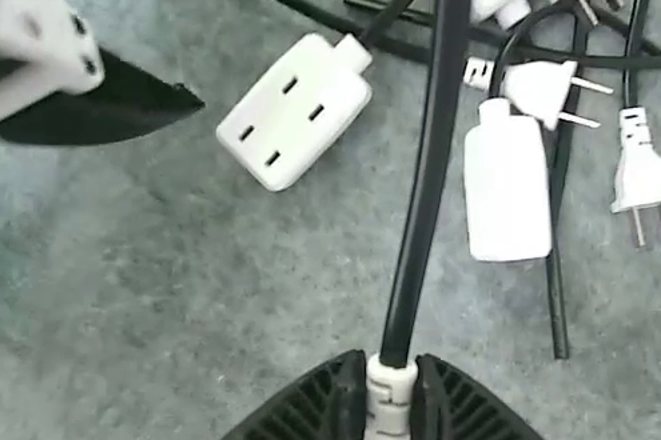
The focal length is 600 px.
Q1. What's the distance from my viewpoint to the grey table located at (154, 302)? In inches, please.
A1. 9.2

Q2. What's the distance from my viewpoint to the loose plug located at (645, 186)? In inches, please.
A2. 9.1

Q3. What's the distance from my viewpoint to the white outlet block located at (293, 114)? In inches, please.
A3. 8.1

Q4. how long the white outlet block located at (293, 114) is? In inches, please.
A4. 2.3

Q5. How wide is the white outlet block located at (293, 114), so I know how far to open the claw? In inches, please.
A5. 1.3

